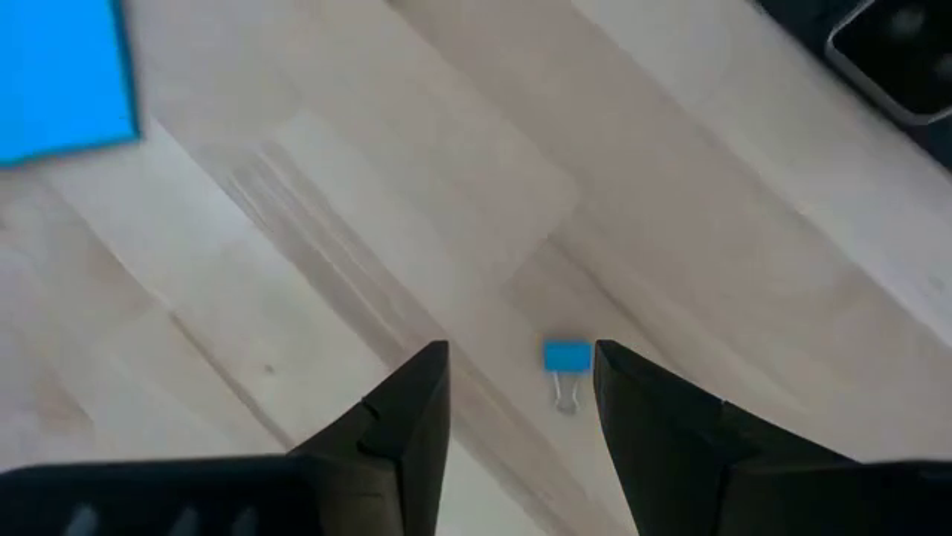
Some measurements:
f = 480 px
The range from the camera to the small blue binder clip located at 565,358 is 16.1 centimeters.
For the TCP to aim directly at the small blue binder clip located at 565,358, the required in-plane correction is 1.9 centimeters right and 2.6 centimeters down.
